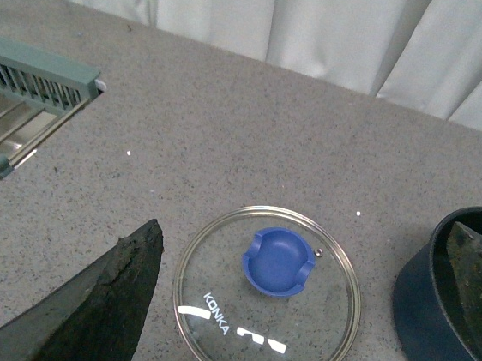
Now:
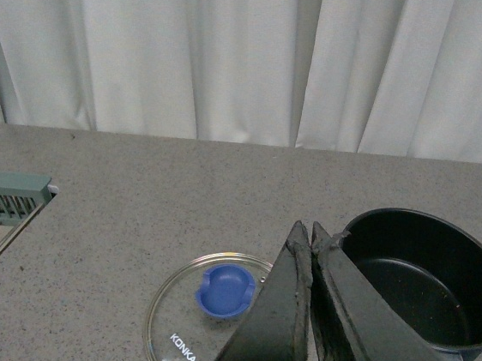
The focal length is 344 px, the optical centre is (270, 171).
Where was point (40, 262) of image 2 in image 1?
[75, 167]
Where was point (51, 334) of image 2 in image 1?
[75, 253]
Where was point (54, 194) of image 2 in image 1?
[101, 91]
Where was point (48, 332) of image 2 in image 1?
[74, 249]
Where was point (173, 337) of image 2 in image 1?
[207, 296]
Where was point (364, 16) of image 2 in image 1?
out of view
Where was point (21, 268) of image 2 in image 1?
[56, 169]
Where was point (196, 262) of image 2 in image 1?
[245, 211]
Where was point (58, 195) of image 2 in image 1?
[105, 94]
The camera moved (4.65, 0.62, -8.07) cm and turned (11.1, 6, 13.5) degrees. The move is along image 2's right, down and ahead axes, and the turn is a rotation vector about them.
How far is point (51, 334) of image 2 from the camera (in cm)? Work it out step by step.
In image 1: (75, 253)
Lens distortion: small
With the camera's turn undone = (75, 253) rotated by (-11.1, -6, -13.5) degrees = (42, 393)
Disparity in y = 393 − 334 = 59 px
Pixels from centre = 393 − 171 = 222 px
Depth = (focal length × move down − pixels from centre × move ahead) / disparity = (344 × 0.62 − 222 × (-8.07)) / 59 = (213.28 − (-1791.54)) / 59 = 2004.82 / 59 = 34.0 cm
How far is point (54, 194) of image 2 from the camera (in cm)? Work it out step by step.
In image 1: (101, 91)
Lens distortion: small
With the camera's turn undone = (101, 91) rotated by (-11.1, -6, -13.5) degrees = (50, 203)
Disparity in y = 203 − 194 = 9 px, too small to triangulate
Depth by eye ≈ 55.9 cm
